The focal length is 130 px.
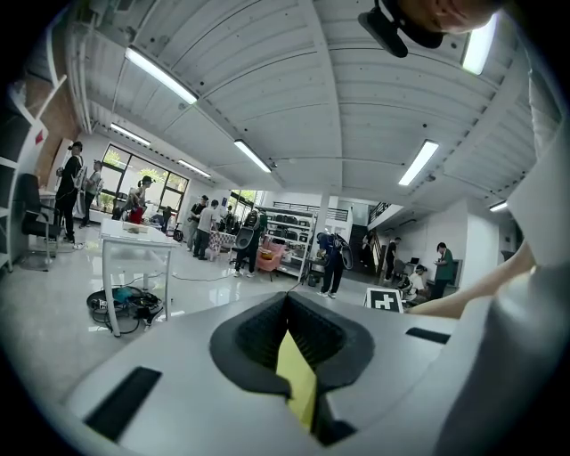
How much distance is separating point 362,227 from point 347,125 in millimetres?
3874

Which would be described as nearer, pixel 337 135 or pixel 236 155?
pixel 337 135

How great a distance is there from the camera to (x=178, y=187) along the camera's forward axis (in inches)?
163.65

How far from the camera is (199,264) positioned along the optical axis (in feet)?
8.363

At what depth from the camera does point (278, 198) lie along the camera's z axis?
16.610 ft

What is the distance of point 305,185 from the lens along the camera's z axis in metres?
3.940

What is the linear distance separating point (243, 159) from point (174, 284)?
307.0 cm

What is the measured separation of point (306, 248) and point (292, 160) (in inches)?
79.17

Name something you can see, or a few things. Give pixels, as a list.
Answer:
- white table [134, 236]

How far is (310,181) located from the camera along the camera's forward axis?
3.669 metres

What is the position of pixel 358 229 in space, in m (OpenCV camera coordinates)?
(2.742, 0.091, 4.568)

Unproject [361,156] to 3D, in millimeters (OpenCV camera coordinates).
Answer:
(1437, -1318, 2129)

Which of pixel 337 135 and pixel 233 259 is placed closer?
pixel 337 135

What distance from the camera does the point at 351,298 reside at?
2.458m

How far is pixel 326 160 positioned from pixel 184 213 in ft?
16.206

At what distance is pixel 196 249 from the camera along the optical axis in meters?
3.003

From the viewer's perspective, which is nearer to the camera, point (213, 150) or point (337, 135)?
point (337, 135)

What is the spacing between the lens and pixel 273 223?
3.663 metres
